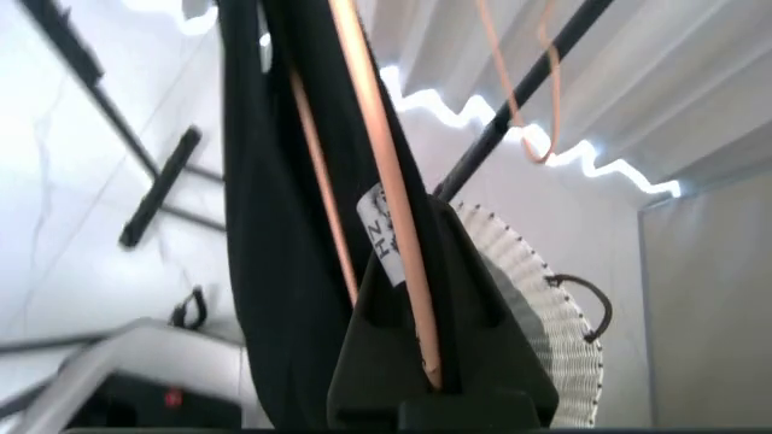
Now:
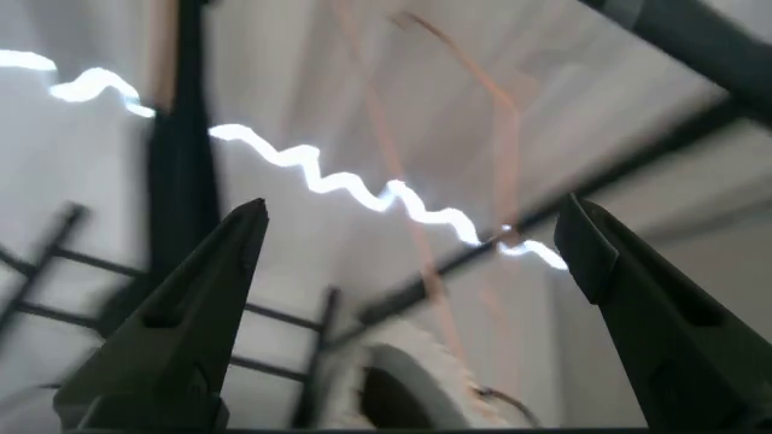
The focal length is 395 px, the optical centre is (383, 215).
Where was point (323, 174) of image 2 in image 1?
[404, 95]
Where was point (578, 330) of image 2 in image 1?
[670, 257]
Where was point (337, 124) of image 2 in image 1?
[417, 38]
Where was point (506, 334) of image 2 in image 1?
[587, 257]
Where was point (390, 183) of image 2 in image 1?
[469, 103]
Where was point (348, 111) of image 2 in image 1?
[427, 21]
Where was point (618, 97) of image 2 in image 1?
out of view
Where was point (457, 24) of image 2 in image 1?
out of view
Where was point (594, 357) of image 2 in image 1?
[687, 282]
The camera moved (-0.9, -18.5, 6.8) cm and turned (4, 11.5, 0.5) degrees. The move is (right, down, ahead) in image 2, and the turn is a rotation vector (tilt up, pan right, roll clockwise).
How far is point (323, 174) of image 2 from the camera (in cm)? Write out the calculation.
Same point in image 1: (404, 95)
Lens distortion: small
Without the rotation = (404, 95) rotated by (-4, -11.5, -0.5) degrees = (324, 124)
Parallax in y = 124 − 174 = -50 px
Pixels from centre = 124 − 215 = -91 px
Depth = (focal length × move down − pixels from centre × move ahead) ÷ parallax = (395 × (-18.5) − (-91) × 6.8) ÷ (-50) = (-7307.5 − (-618.8)) ÷ (-50) = -6688.7 ÷ (-50) = 133.8 cm
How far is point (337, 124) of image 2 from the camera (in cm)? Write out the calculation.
Same point in image 1: (417, 38)
Lens distortion: small
Without the rotation = (417, 38) rotated by (-4, -11.5, -0.5) degrees = (336, 70)
Parallax in y = 70 − 124 = -54 px
Pixels from centre = 70 − 215 = -145 px
Depth = (focal length × move down − pixels from centre × move ahead) ÷ parallax = (395 × (-18.5) − (-145) × 6.8) ÷ (-54) = (-7307.5 − (-986)) ÷ (-54) = -6321.5 ÷ (-54) = 117.1 cm
